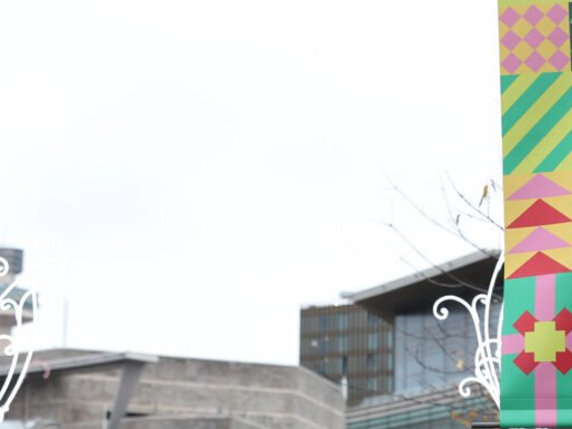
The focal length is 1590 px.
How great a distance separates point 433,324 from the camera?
71.1 meters

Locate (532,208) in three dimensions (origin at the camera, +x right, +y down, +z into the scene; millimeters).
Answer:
(1144, -26, 7350)

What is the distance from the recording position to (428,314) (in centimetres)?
7918

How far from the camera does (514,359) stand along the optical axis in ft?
24.0

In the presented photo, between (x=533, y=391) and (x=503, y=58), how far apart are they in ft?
5.14

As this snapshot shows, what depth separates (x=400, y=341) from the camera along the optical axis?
7440 cm

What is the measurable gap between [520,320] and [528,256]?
0.31 meters

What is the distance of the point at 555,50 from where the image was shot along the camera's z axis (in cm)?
747

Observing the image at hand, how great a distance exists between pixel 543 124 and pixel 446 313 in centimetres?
1255

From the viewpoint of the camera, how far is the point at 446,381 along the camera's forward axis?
219 ft

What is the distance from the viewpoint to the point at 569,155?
733 centimetres

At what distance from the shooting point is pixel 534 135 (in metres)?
7.41

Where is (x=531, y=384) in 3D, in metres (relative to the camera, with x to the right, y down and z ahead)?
(1.12, 0.78, 7.24)

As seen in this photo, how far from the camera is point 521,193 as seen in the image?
739cm

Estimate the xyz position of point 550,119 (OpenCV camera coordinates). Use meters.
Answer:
(1.23, -0.44, 7.39)
